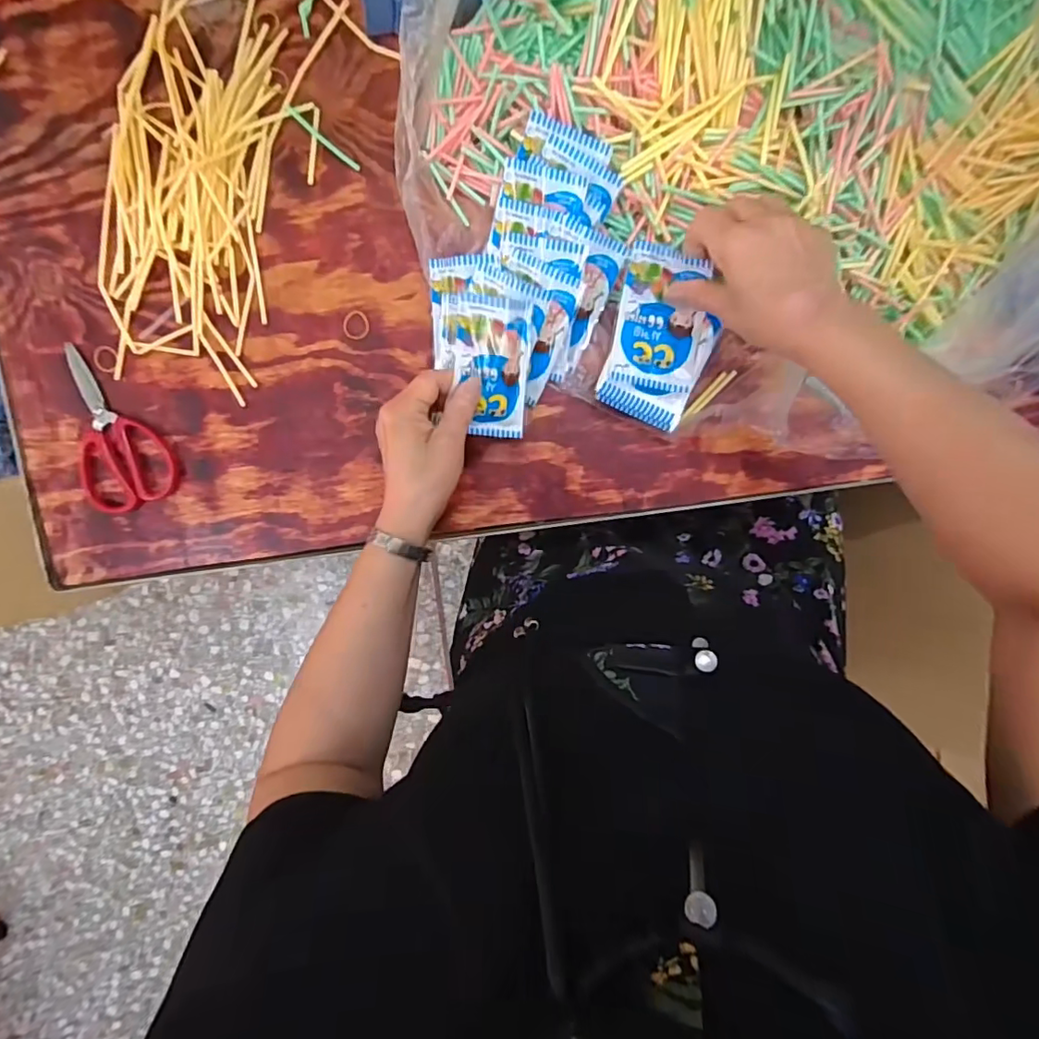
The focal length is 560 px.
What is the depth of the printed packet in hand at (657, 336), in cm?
43.3
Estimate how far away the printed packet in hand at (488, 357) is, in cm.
42.7
